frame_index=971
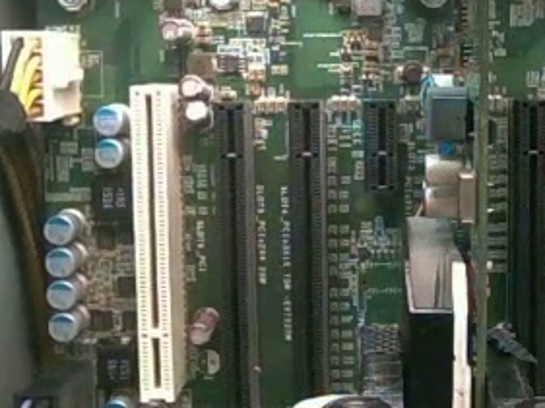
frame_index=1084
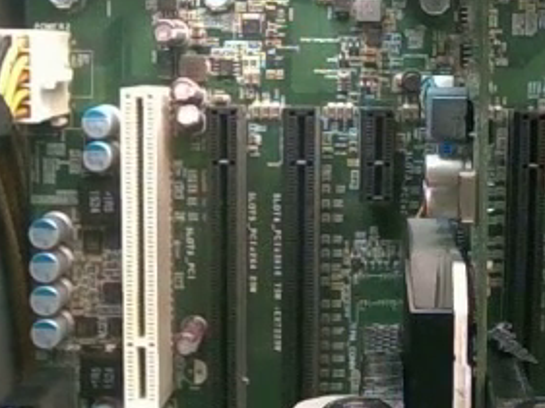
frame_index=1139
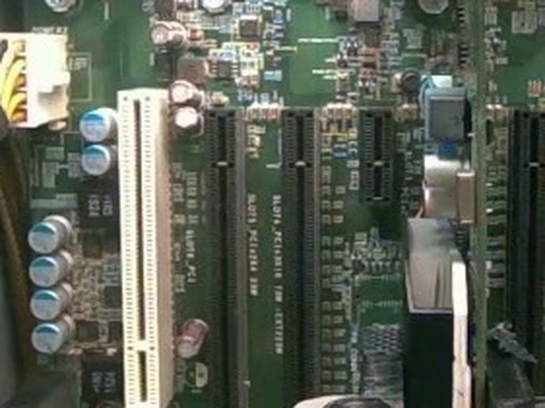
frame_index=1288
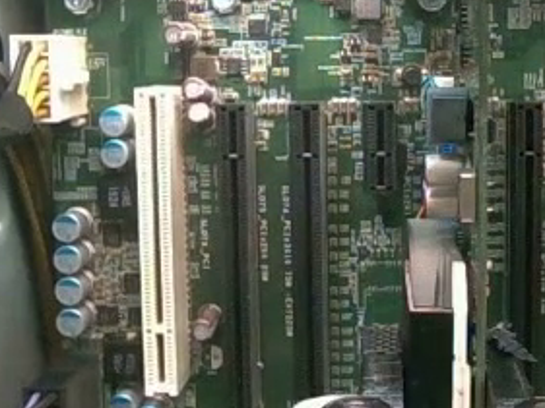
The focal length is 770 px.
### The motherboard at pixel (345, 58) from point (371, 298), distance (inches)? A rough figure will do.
approx 3 in

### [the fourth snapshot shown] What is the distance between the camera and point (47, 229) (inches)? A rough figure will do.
Roughly 9 in from the viewpoint.

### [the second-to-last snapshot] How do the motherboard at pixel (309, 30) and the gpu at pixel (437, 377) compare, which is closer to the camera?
That's the gpu.

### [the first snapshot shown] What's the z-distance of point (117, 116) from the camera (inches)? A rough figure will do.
Close to 9 in.

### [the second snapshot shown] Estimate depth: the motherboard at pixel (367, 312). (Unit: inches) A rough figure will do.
9 in from the camera.

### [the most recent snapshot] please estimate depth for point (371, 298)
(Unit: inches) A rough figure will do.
About 9 in from the camera.

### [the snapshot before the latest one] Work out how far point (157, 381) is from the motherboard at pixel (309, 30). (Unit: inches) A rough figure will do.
Somewhere around 4 in.

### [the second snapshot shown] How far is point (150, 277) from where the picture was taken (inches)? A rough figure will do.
That's 8 in.

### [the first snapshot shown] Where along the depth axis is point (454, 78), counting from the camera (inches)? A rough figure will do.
Somewhere near 8 in.

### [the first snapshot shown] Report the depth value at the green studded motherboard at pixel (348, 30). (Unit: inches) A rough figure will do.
It's roughly 8 in from the lens.

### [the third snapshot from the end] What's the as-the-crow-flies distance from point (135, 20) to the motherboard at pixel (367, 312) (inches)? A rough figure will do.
Somewhere around 4 in.

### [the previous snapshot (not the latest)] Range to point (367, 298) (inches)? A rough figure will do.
Looks like 8 in.

